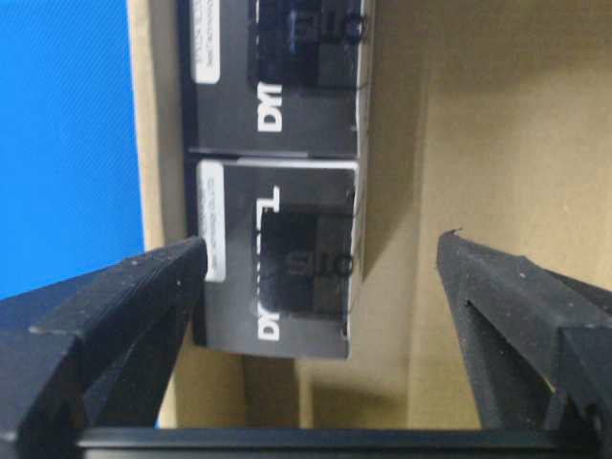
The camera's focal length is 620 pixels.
**Question:** Please tell me the depth of the box at 278,259 as seen from the camera.
**Answer:** about 7.0 inches

**Question:** Give the depth of point 110,71 relative to the camera.
**Answer:** about 8.7 inches

**Question:** Point 479,283 closer than point 88,20? Yes or no?
**Answer:** yes

**Question:** how far is point 110,71 from point 215,361 in real life
**Answer:** about 4.3 inches

